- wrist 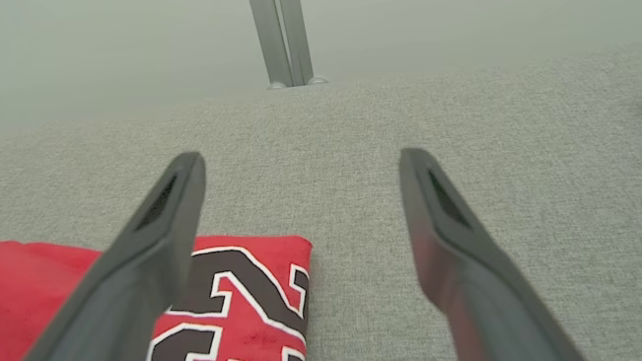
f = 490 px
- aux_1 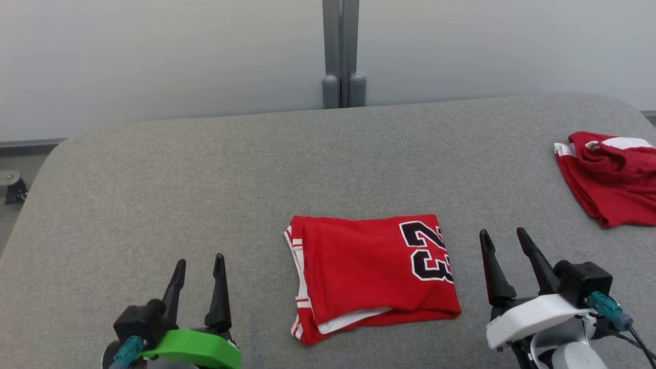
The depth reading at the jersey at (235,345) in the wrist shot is 8.2 in.
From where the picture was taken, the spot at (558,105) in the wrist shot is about 14.7 in away.
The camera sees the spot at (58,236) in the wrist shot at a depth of 13.1 in.
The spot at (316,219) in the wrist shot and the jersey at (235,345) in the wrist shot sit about 4.4 in from each other.
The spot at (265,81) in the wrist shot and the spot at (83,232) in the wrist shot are 20.1 in apart.
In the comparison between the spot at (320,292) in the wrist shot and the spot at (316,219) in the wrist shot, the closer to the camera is the spot at (320,292) in the wrist shot.
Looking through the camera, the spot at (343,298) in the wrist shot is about 10.2 in away.
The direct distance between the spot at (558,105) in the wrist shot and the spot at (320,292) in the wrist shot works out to 9.4 in.
